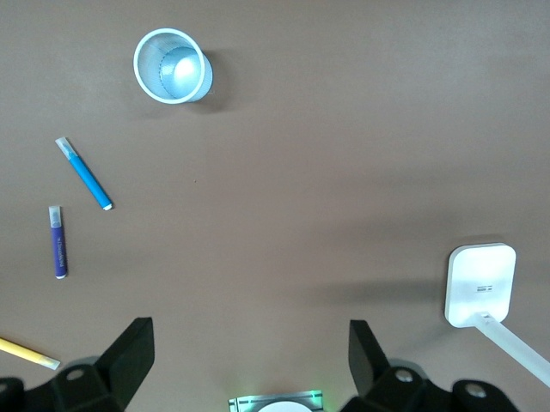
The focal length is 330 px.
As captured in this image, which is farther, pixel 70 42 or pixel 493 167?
pixel 493 167

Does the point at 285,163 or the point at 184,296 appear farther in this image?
the point at 184,296

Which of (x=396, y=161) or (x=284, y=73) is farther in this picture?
(x=396, y=161)

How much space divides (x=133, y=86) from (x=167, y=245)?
10.56 inches

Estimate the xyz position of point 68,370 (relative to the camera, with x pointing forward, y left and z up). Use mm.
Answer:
(106, 67, -53)

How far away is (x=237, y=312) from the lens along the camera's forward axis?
0.627 metres

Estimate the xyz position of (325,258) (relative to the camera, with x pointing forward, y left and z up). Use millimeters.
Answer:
(605, -87, -94)

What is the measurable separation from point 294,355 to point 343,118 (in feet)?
1.515

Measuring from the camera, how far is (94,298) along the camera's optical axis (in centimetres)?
60.7

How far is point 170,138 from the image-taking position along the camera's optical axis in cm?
53.7

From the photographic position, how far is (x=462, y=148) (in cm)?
56.2

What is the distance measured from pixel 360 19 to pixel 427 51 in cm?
11.8

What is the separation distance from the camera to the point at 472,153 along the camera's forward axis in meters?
0.565

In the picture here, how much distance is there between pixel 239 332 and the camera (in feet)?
2.095

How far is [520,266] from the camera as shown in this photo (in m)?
0.627

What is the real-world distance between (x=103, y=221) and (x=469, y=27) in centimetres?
67.4

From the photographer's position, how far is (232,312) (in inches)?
24.67

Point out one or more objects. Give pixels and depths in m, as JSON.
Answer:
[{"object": "white block", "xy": [480, 285], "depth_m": 0.616}]
